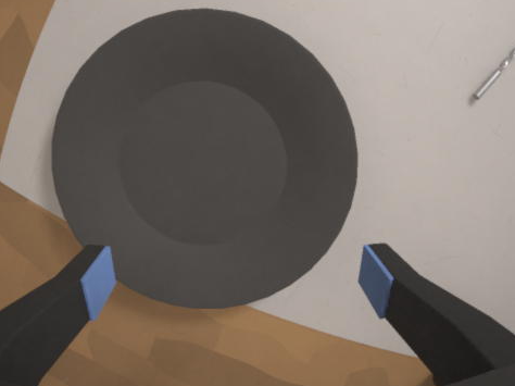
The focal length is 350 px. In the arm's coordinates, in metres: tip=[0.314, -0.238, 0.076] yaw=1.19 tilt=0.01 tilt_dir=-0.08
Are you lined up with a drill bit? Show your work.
Drill bit: pixel (495, 73)
Going straight down, the gripper lands at: (235, 190)
Offset right in the picture ≈ 0.186 m
Offset up in the picture ≈ 0.083 m
Picture right, in the arm's axes = (cos(yaw), sin(yaw)) = (cos(1.19), sin(1.19)) = (0.372, 0.928)
Picture up, in the arm's axes = (-sin(yaw), cos(yaw)) = (-0.928, 0.372)
Move = offset right × picture right + offset up × picture up = 0.186 × (0.372, 0.928) + 0.083 × (-0.928, 0.372) = (-0.008, 0.203) m
Goal = tip + move = (0.314, -0.238) + (-0.008, 0.203) = (0.306, -0.035) m
Distance to move = √((-0.008)² + 0.203²) = 0.203 m
Lined up (within 0.02 m)? 0.203 ≥ 0.02, so no
